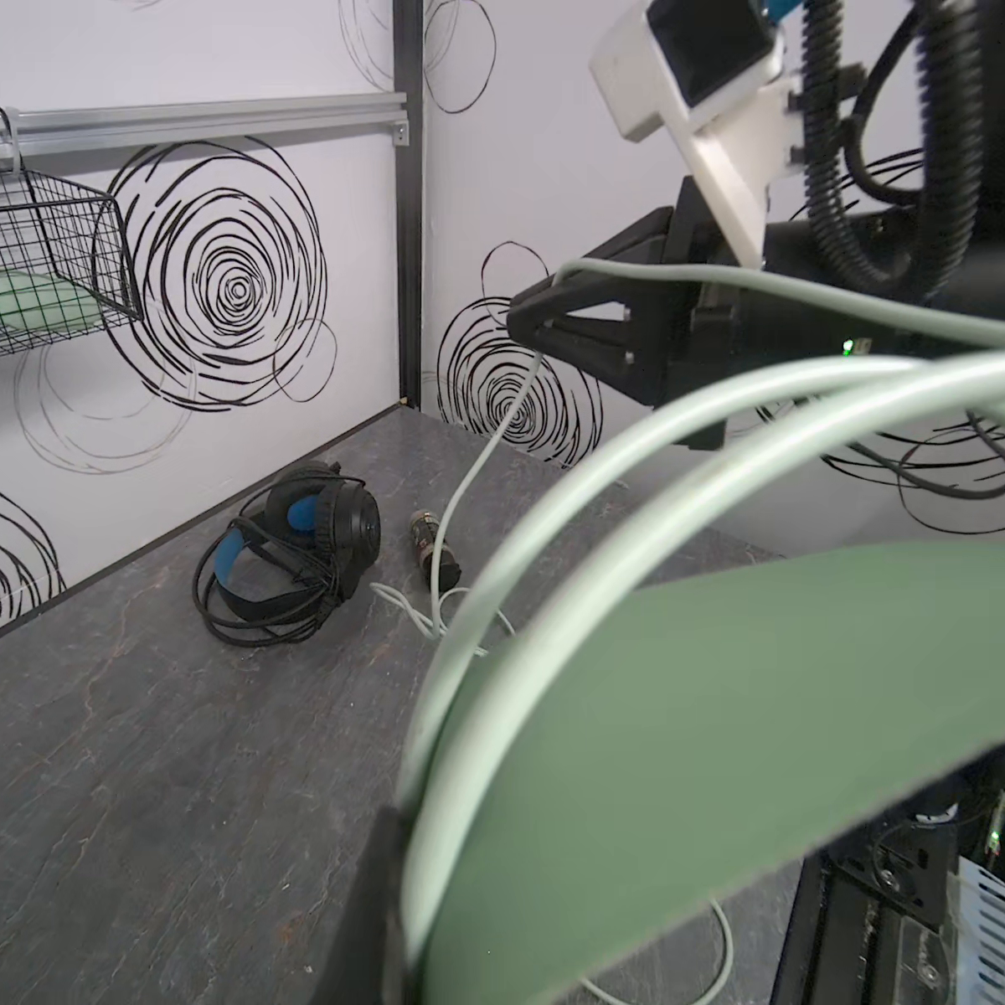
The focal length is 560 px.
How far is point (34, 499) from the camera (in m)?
0.62
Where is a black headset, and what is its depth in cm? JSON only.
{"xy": [339, 549], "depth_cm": 60.1}
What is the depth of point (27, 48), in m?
0.48
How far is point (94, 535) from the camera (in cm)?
68.7
